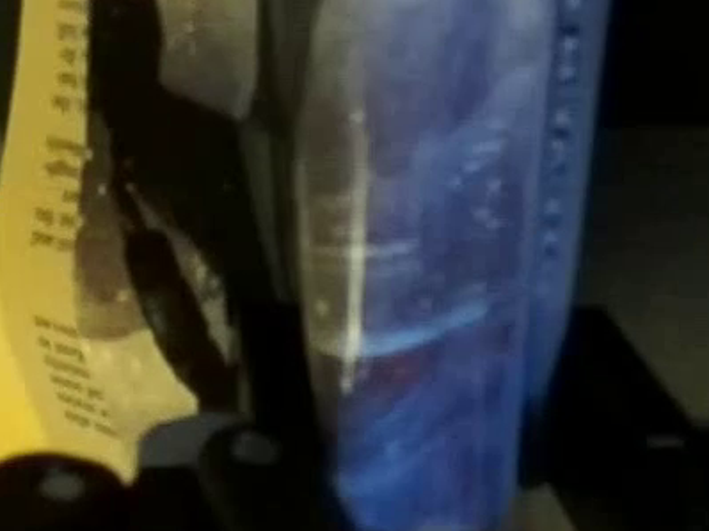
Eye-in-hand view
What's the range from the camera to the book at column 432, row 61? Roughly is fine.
around 5 inches

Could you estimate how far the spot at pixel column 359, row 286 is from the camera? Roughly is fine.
around 5 inches

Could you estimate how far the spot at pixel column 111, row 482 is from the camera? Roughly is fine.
around 5 inches

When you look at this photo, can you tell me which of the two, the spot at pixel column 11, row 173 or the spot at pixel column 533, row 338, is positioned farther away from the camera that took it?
the spot at pixel column 11, row 173

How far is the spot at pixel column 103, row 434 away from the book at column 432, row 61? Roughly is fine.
around 4 inches

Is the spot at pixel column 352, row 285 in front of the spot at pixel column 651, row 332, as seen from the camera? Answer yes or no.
yes

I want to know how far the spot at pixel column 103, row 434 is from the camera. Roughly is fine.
around 8 inches

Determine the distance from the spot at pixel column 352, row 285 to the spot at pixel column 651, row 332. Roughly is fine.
around 3 inches

